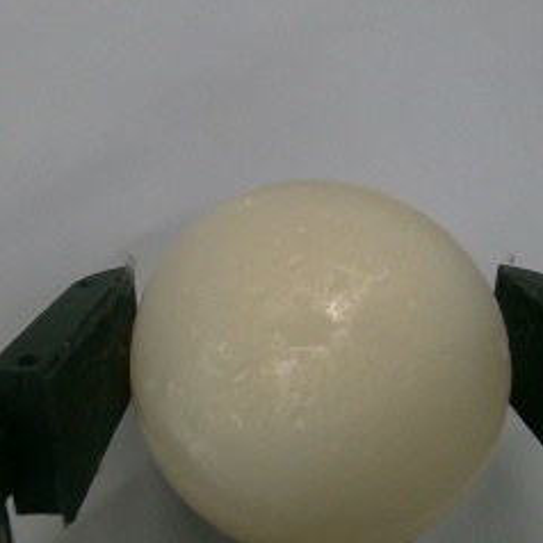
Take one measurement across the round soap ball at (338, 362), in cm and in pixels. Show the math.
Physical size ≈ 5.7 cm
Endpoints: (133, 362), (507, 362)
Apparent size = 507 - 133 = 374 px
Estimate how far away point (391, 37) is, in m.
0.160
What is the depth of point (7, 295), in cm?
11.9
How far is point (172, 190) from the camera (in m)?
0.133
